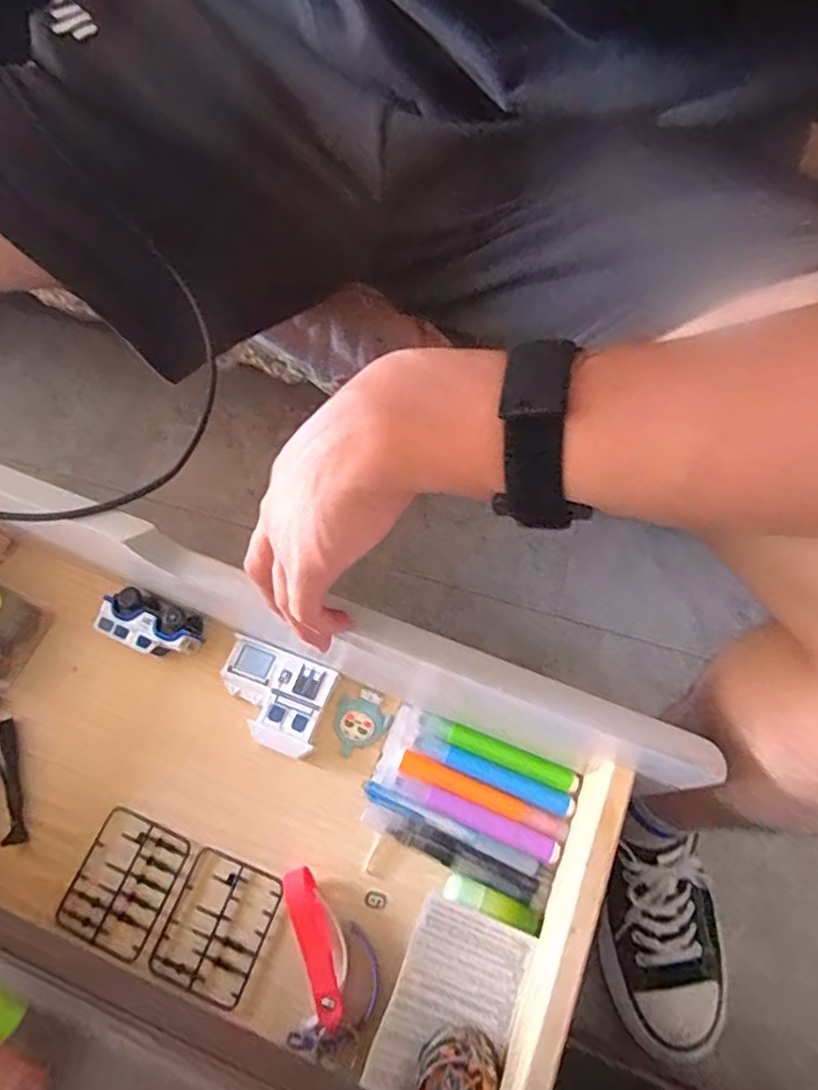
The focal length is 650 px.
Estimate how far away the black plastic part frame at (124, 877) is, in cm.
46.6
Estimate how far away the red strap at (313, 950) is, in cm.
43.7
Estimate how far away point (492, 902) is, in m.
0.436
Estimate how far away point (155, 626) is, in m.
0.507
